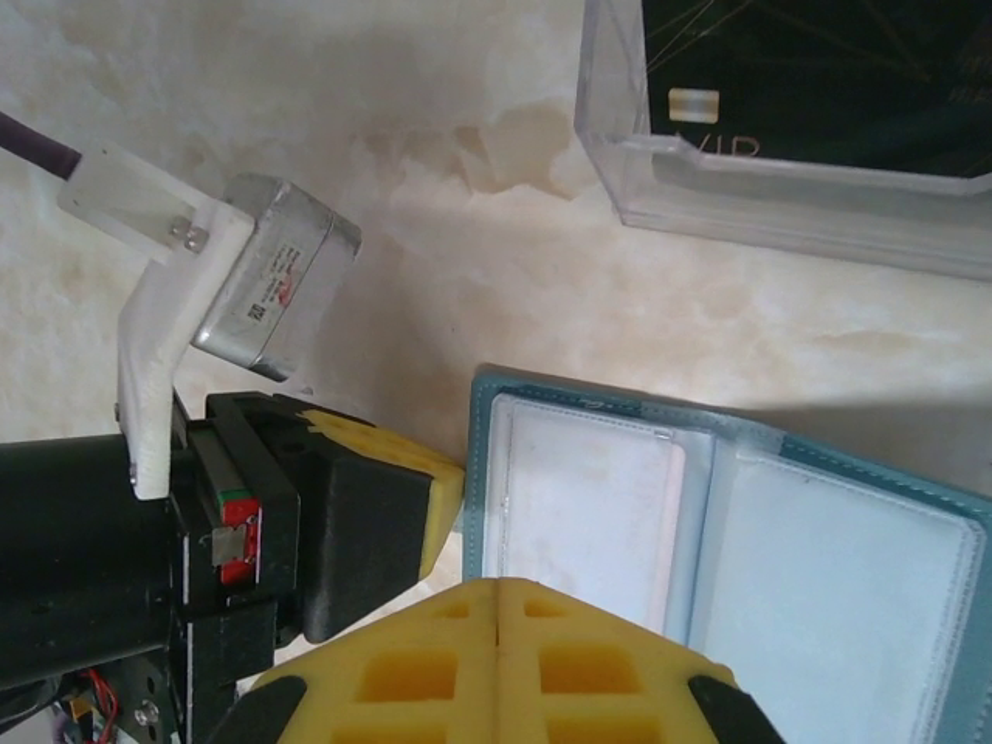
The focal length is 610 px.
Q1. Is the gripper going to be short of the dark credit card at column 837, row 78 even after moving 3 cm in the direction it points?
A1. yes

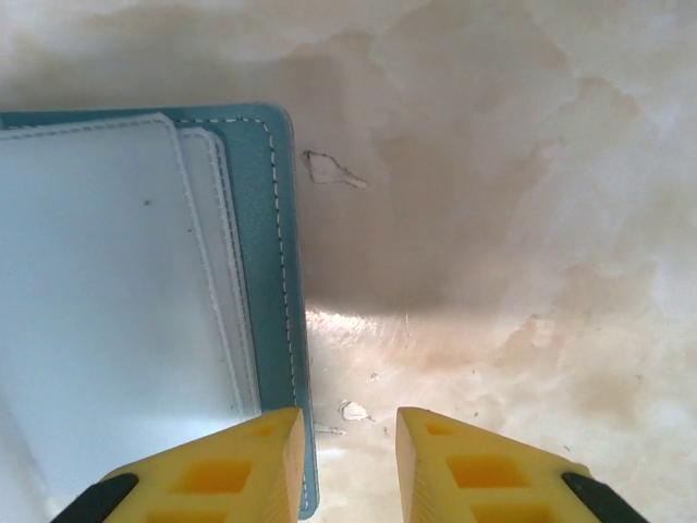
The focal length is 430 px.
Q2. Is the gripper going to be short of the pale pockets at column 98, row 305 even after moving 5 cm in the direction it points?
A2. no

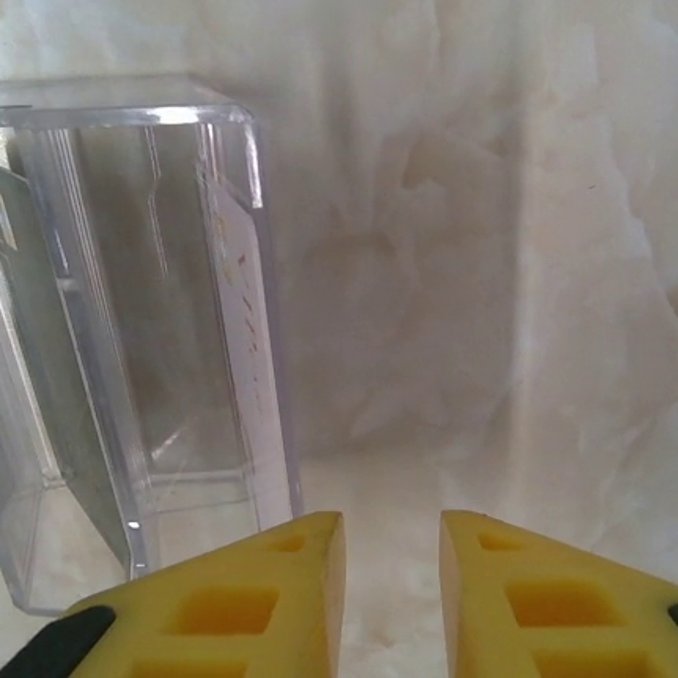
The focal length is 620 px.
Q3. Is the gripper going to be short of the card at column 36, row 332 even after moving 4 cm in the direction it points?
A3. yes

